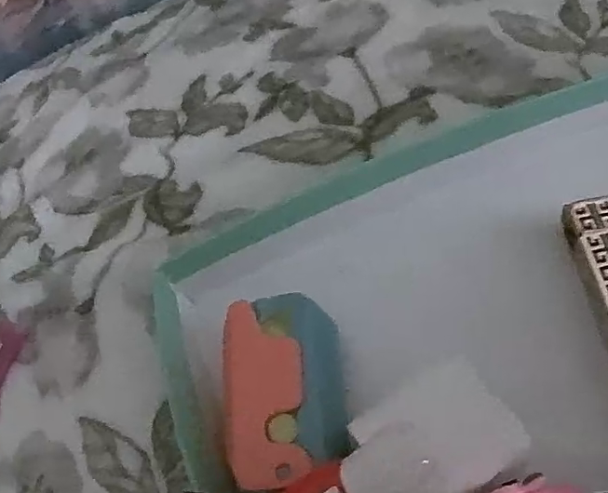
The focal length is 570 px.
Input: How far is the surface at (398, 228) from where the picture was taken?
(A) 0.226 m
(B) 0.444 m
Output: (A)
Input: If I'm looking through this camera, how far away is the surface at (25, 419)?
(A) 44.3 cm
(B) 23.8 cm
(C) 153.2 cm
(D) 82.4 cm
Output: (B)
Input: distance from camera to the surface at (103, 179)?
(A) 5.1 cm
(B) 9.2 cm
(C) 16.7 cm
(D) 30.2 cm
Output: (D)
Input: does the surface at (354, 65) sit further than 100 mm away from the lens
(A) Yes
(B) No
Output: (A)
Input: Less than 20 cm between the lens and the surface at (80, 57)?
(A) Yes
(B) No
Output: (B)
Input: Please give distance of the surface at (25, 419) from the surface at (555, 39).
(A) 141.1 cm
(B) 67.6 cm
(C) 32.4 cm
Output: (C)
